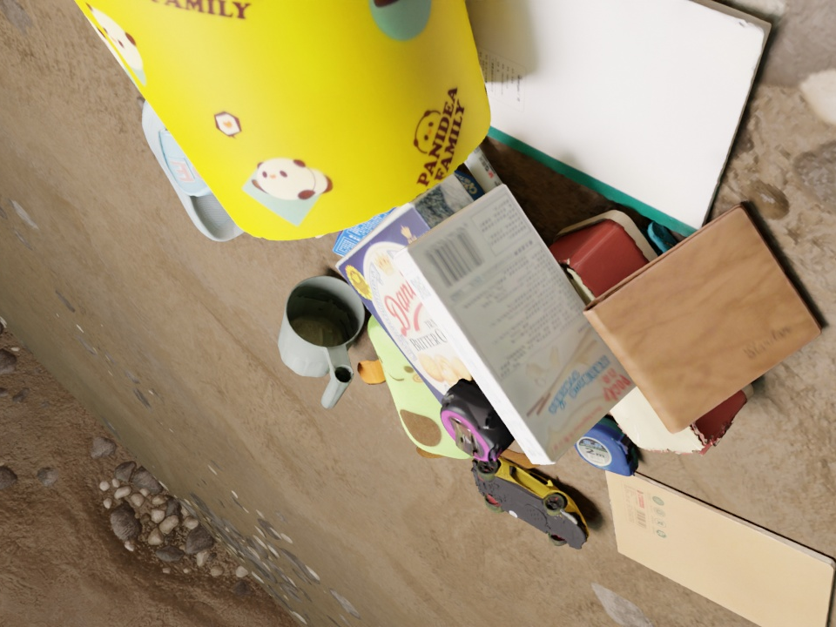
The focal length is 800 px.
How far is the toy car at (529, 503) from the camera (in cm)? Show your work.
Edge pixels: (472, 466), (588, 532)
Actual size: about 14.2 cm
Size in the image = sqrt((588 - 472)^2 + (532 - 466)^2) = 133 px
Distance from the camera = focal length * actual size / size in the image = 800 * 14.2 / 133 = 85.4 cm
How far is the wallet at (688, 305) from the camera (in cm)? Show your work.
Edge pixels: (628, 374), (783, 266)
Actual size: about 11.6 cm
Size in the image = sqrt((783 - 628)^2 + (374 - 266)^2) = 189 px
Distance from the camera = focal length * actual size / size in the image = 800 * 11.6 / 189 = 49.1 cm
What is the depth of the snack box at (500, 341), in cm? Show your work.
Edge pixels: (447, 218), (590, 428)
Actual size: about 15.7 cm
Size in the image = sqrt((590 - 447)^2 + (428 - 218)^2) = 254 px
Distance from the camera = focal length * actual size / size in the image = 800 * 15.7 / 254 = 49.4 cm
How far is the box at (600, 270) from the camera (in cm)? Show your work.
Edge pixels: (563, 228), (709, 448)
Actual size: about 18.4 cm
Size in the image = sqrt((709 - 563)^2 + (448 - 228)^2) = 264 px
Distance from the camera = focal length * actual size / size in the image = 800 * 18.4 / 264 = 55.8 cm
